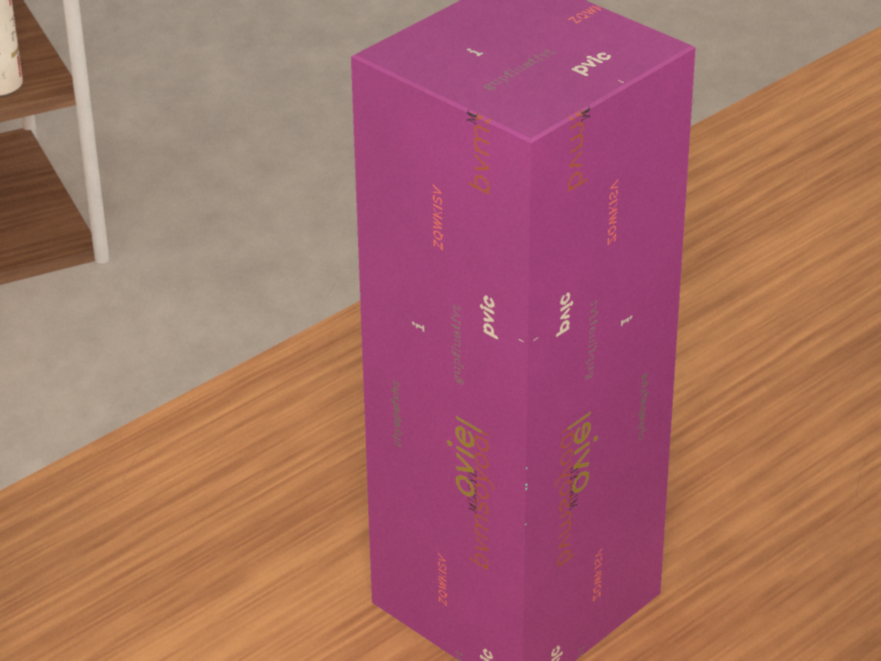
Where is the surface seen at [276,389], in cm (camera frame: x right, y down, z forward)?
(-6.1, 2.2, 83.8)

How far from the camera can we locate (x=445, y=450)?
675 mm

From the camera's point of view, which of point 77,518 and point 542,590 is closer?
point 542,590

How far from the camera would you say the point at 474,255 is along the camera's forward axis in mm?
623

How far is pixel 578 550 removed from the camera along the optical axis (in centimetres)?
69.3

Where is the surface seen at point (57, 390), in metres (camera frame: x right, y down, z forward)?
(-0.389, 0.061, 2.298)

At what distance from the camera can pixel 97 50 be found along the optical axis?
286.0 centimetres

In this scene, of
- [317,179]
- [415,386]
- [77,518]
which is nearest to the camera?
[415,386]

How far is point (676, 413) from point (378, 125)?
23.8 cm

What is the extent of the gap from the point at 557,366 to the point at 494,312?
0.026m

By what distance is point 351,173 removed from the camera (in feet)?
8.600

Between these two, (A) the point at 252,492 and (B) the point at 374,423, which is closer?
(B) the point at 374,423

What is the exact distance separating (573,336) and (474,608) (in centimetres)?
10.8

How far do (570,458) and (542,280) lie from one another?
73 millimetres

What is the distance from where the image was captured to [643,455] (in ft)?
2.292

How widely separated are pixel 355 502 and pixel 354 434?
0.123 ft

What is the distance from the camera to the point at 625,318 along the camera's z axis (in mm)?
657

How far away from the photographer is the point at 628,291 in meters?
0.652

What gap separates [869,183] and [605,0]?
204.0 centimetres

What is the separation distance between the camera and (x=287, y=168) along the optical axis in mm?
2632

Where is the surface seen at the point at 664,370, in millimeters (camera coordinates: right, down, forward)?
(68, 12, 687)

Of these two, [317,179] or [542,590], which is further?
[317,179]

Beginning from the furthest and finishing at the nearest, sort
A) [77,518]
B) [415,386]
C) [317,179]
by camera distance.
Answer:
[317,179] > [77,518] > [415,386]
